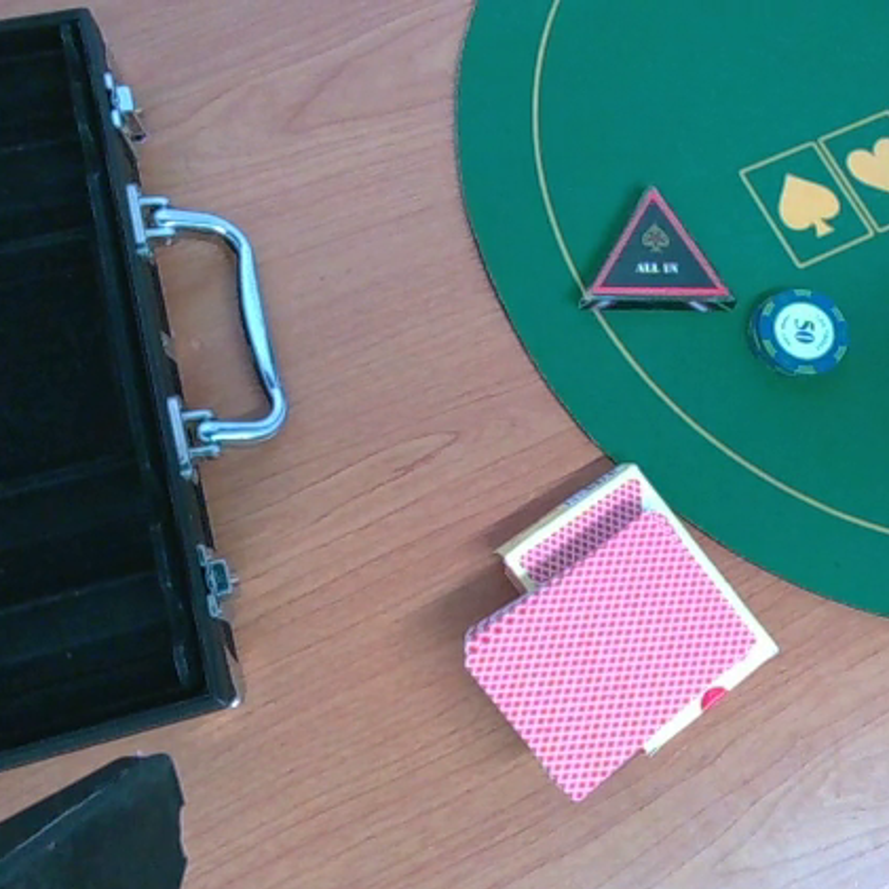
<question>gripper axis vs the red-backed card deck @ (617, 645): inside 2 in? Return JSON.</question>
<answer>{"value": false}</answer>
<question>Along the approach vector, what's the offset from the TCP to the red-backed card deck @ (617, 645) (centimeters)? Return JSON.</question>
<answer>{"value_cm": 17.8}</answer>
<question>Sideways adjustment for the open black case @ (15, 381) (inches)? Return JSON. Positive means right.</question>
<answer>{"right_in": -8.4}</answer>
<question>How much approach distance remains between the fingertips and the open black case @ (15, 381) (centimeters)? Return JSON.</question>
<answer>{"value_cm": 23.9}</answer>
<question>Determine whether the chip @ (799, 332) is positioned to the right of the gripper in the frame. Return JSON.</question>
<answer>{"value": true}</answer>
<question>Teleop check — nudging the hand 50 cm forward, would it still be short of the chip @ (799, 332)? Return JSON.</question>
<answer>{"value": false}</answer>
